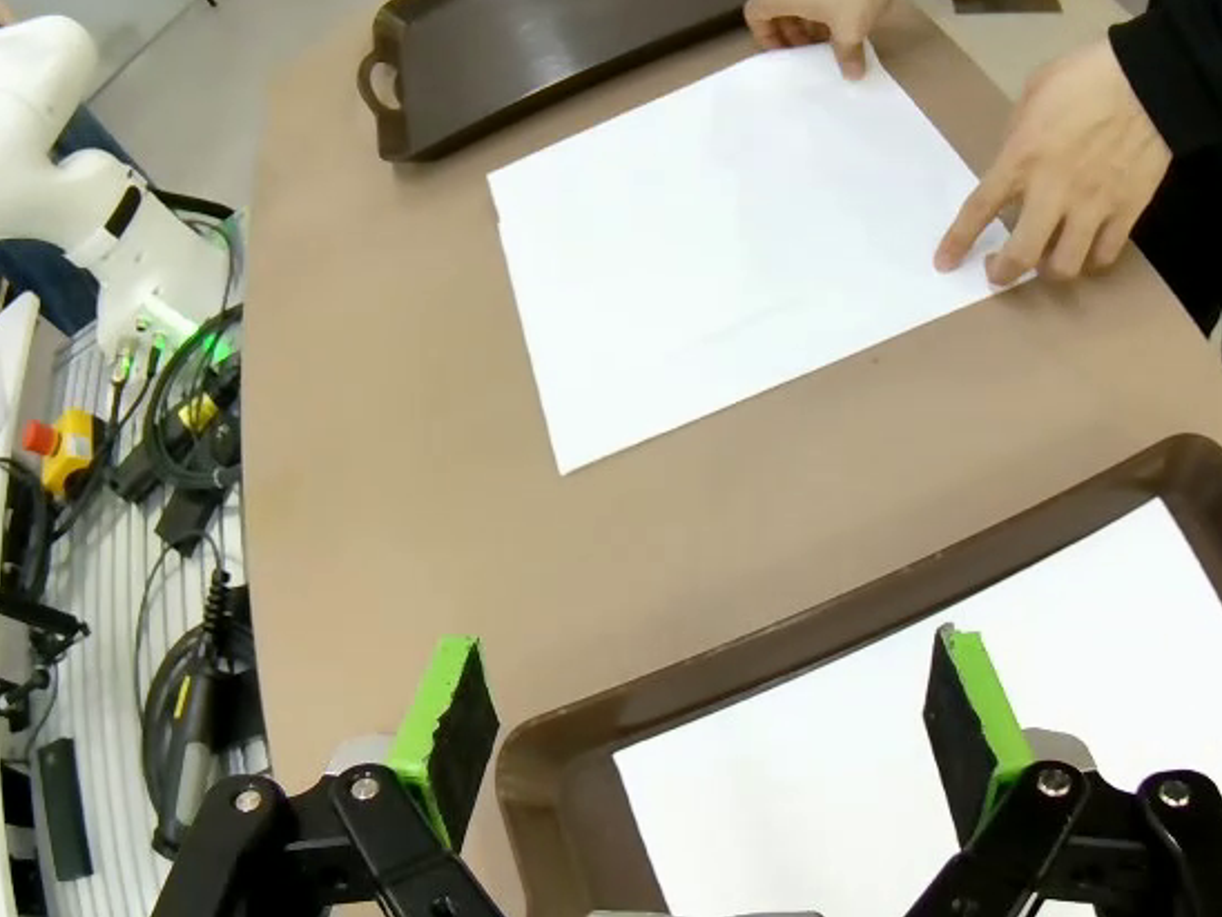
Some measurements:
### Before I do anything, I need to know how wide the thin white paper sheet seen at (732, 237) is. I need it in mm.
300 millimeters.

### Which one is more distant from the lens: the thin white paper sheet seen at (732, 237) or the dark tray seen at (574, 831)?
The thin white paper sheet.

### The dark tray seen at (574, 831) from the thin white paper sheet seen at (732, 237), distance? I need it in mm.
356 millimeters.

